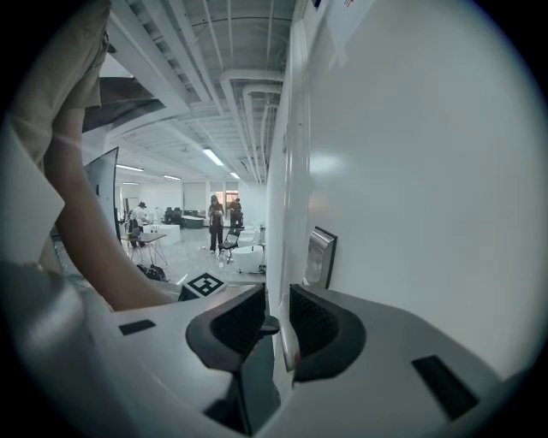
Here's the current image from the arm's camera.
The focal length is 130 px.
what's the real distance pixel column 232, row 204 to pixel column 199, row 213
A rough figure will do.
4ft

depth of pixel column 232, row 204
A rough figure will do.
13ft

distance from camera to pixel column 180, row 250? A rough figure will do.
11ft

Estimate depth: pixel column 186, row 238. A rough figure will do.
13ft

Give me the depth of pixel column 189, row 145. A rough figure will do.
7ft

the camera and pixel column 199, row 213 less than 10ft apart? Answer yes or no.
no

